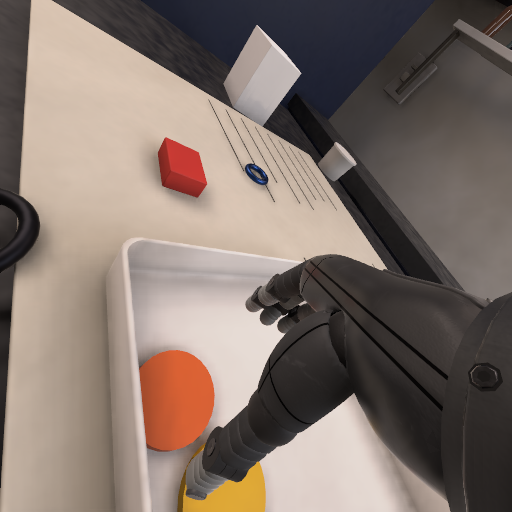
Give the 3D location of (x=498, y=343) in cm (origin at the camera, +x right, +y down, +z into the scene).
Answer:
(3.6, 1.3, 3.7)

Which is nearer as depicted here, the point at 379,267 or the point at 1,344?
the point at 1,344

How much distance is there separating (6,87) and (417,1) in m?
1.959

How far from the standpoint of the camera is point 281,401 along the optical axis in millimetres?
76

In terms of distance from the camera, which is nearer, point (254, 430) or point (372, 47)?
point (254, 430)

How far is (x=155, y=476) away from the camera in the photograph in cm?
16.6

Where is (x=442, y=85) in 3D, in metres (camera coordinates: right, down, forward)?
(1.412, -1.291, 1.921)

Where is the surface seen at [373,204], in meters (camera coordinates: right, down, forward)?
(0.548, -0.240, 1.183)

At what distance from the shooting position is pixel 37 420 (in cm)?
15.1

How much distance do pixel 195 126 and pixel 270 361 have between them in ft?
1.761

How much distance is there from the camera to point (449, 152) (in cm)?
186.6

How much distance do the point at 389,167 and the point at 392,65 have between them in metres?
0.892

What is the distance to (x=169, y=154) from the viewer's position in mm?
343

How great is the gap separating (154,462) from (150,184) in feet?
0.953

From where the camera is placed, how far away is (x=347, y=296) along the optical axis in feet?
0.252

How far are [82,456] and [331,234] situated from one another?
1.969 ft

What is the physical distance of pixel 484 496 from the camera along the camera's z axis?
3.2cm

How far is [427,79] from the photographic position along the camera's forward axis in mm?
1994

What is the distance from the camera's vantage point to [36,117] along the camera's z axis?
0.278 m

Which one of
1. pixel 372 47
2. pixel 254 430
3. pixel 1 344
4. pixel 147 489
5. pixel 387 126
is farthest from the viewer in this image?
pixel 387 126

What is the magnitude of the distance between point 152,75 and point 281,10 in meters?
1.063

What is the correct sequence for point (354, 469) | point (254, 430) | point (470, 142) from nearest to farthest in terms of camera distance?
point (254, 430), point (354, 469), point (470, 142)

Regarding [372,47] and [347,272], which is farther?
[372,47]
